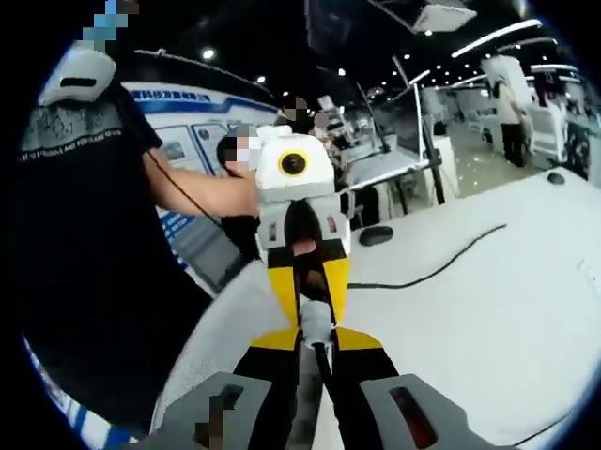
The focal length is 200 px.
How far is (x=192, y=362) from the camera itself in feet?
0.658

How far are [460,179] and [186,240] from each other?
3.253 m

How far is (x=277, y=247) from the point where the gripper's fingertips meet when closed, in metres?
0.072

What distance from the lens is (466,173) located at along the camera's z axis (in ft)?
7.064

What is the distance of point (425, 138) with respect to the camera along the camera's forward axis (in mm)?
557

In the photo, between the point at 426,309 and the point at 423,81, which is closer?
the point at 426,309

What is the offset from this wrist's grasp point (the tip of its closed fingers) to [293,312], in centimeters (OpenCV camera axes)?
(-1.6, -0.3, 1.3)

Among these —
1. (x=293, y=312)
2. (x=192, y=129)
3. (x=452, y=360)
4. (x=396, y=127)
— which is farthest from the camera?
(x=192, y=129)

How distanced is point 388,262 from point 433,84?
547.9cm

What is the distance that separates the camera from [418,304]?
302 mm

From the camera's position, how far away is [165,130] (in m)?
1.181

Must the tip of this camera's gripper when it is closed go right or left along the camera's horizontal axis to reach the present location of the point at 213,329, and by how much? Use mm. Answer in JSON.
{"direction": "left", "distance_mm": 152}

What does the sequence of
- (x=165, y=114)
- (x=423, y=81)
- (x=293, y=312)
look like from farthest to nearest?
(x=423, y=81), (x=165, y=114), (x=293, y=312)

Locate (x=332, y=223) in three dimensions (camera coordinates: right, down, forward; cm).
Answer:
(2.1, -0.9, 17.7)

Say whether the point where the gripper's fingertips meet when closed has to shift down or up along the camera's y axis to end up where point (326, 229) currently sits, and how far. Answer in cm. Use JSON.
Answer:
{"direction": "up", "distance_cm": 6.6}

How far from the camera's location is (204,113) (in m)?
1.605

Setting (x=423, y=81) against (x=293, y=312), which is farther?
(x=423, y=81)

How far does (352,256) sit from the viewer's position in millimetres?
520

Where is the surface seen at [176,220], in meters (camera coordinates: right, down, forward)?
(-1.016, -0.098, 1.265)

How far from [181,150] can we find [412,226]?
1755mm

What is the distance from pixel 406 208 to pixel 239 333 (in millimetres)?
1774

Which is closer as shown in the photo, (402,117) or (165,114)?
(402,117)

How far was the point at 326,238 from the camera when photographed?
0.556ft

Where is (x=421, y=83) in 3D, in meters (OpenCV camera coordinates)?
(2.759, -3.714, 3.274)

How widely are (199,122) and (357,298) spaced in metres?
2.089

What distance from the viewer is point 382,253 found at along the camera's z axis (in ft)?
1.562

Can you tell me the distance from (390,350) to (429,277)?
17.1 centimetres
